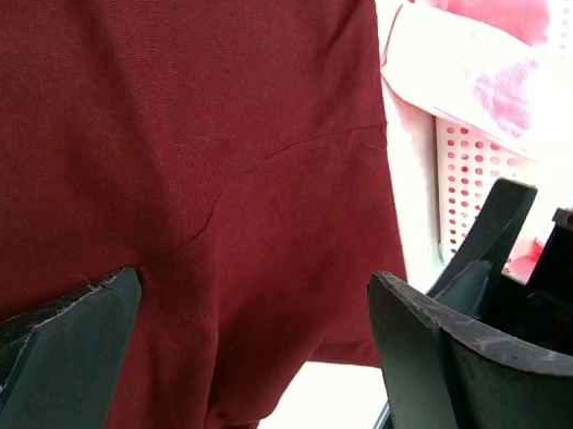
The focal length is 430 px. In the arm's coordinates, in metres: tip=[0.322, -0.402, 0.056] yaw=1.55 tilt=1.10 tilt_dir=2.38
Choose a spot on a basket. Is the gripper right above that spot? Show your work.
Basket: at (464, 162)
Going straight down, the gripper lands at: (203, 269)
Error right in the picture ~ 0.275 m
Error up in the picture ~ 0.040 m
Picture right, in the arm's axes = (cos(yaw), sin(yaw)) = (cos(1.55), sin(1.55)) = (0.021, 1.000)
Picture up, in the arm's axes = (-sin(yaw), cos(yaw)) = (-1.000, 0.021)
Move = error right * picture right + error up * picture up = 0.275 * (0.021, 1.000) + 0.040 * (-1.000, 0.021) = (-0.034, 0.276) m
Target = tip + move = (0.322, -0.402) + (-0.034, 0.276) = (0.288, -0.126) m
Length of the move = sqrt((-0.034)**2 + 0.276**2) = 0.278 m
Lined up (within 0.02 m)? 0.278 >= 0.02, so no
